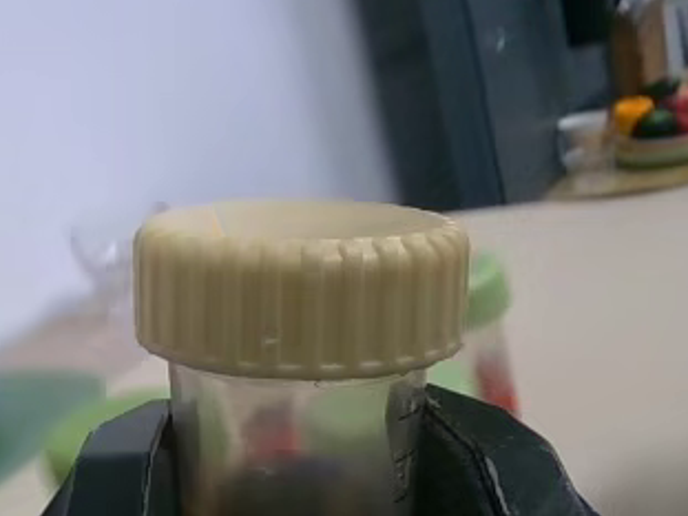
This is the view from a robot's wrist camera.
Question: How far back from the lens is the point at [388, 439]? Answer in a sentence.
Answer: The scene depth at the point at [388, 439] is 3.2 in.

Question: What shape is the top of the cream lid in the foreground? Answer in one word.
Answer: Round

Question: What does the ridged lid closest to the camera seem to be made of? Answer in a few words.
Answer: It looks like plastic.

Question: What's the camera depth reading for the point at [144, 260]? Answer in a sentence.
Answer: The camera sees the point at [144, 260] at a depth of 3.2 in.

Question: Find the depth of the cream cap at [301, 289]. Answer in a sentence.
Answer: In this image, the depth of the cream cap at [301, 289] is roughly 2.9 in.

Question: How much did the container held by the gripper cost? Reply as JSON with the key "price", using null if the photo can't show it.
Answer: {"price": null}

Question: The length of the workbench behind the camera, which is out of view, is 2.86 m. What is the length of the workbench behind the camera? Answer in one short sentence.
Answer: The workbench behind the camera is 2.86 m long.

